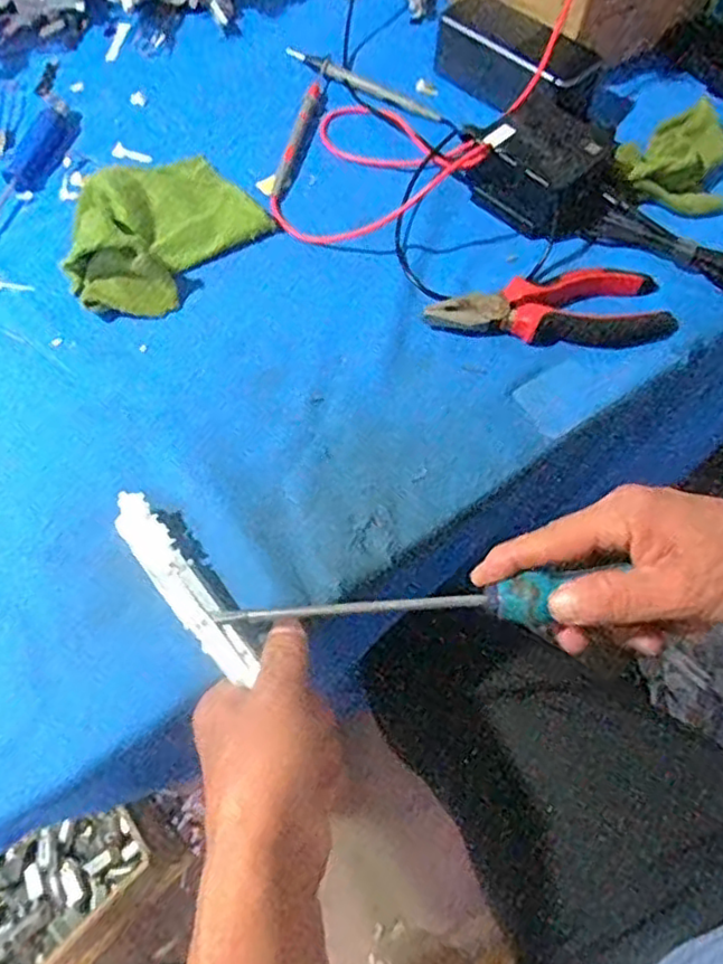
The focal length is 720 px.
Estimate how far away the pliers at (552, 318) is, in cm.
47.6
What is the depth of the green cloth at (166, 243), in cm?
49.1
